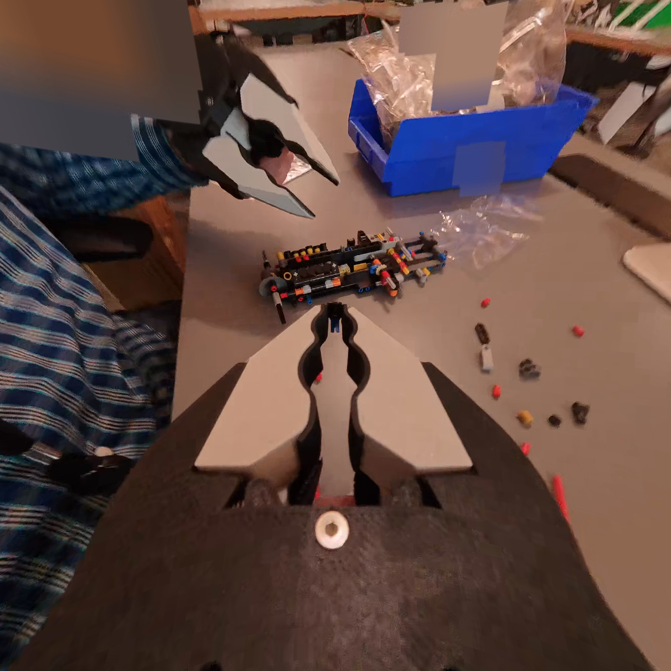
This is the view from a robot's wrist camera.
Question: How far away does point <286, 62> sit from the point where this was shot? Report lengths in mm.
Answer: 1082 mm

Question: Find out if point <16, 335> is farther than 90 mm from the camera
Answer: yes

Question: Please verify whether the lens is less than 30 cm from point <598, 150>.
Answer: no

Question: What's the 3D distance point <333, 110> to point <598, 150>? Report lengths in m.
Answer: 0.568 m

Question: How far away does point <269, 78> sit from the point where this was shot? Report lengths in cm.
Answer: 21.4 cm

